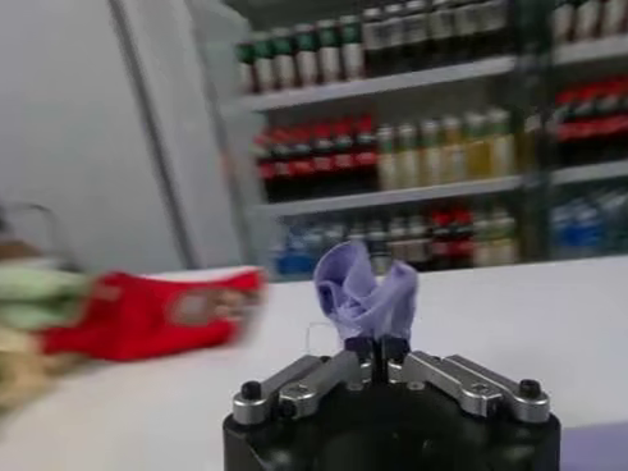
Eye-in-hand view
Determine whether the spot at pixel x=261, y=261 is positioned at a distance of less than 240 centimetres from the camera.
Yep
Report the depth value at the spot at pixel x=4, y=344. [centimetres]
54.7 centimetres or so.
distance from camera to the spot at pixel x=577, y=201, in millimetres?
It's roughly 1396 millimetres from the lens.
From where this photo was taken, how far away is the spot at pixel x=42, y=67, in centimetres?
The depth is 210.4 centimetres.
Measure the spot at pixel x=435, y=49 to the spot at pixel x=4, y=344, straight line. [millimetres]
About 1254 millimetres.
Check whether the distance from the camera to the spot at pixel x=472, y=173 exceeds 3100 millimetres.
Nope
